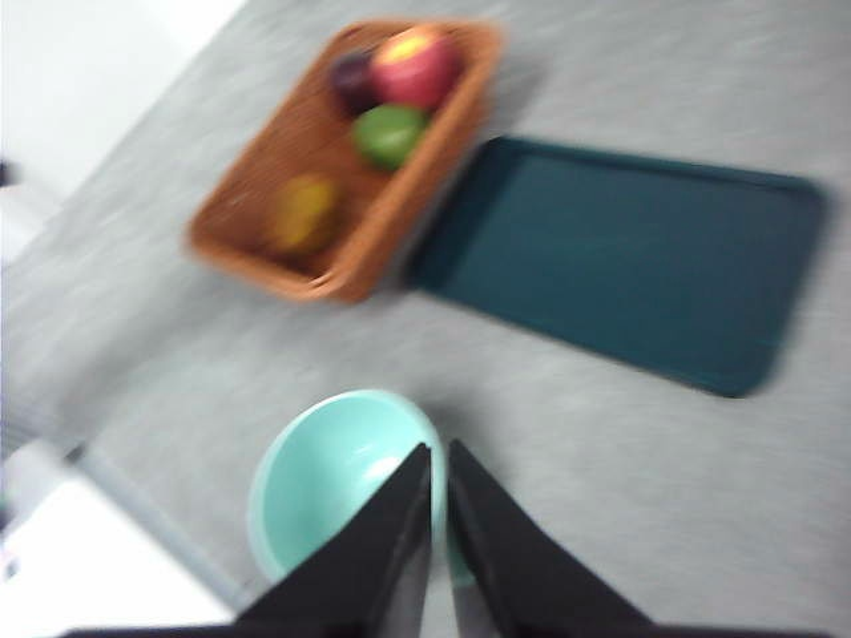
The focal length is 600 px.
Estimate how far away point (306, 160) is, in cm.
58.3
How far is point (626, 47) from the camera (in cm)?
52.8
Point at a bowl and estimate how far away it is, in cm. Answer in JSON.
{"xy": [341, 448], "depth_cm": 40.1}
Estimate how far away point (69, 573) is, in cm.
46.0
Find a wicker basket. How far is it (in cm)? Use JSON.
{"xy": [306, 138], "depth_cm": 57.9}
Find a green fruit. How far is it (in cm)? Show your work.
Position in the image: (388, 132)
Edges: (370, 160), (401, 105)
Apparent size = sqrt((401 - 370)^2 + (160 - 105)^2) = 63 px
Actual size ≈ 5.1 cm
Depth = focal length * actual size / apparent size = 600 * 5.1 / 63 = 48.6 cm
